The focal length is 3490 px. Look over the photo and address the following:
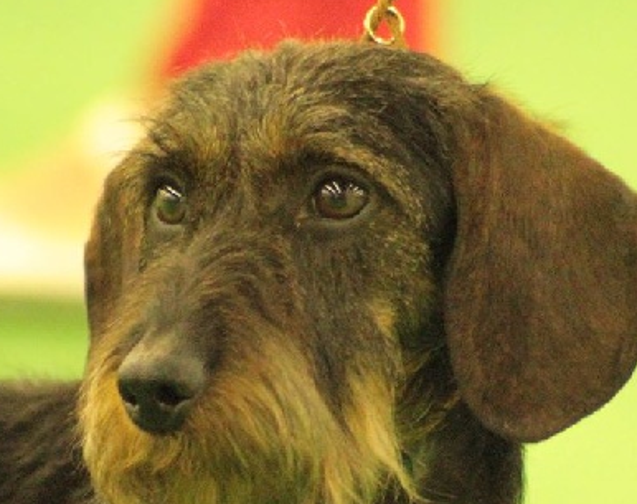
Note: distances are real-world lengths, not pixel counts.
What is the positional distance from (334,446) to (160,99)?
945mm

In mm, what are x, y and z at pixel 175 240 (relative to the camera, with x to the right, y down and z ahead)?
(-179, -14, 4378)

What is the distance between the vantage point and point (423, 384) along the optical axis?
14.5 ft

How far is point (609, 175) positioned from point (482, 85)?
0.33 metres

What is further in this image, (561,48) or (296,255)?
(561,48)

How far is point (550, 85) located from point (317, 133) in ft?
26.9

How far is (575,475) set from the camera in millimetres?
8151

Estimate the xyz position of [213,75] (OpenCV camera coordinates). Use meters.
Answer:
(-0.14, -0.23, 4.59)

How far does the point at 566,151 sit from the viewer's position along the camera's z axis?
4454mm

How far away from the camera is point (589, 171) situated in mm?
4426

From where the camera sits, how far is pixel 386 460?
416cm

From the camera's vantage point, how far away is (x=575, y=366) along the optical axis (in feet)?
14.2

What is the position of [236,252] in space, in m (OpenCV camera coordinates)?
(-0.10, 0.00, 4.12)

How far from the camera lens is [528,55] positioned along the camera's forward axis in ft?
42.1

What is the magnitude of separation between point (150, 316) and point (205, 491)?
0.21 metres

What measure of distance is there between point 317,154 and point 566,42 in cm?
901

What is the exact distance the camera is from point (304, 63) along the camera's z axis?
4483mm

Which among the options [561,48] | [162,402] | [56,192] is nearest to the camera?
[162,402]

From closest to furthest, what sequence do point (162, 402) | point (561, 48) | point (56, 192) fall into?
1. point (162, 402)
2. point (56, 192)
3. point (561, 48)

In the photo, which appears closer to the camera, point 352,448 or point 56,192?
point 352,448

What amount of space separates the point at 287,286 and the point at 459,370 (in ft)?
0.95

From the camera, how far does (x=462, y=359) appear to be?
4.27 metres

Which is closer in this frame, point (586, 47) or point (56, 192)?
point (56, 192)
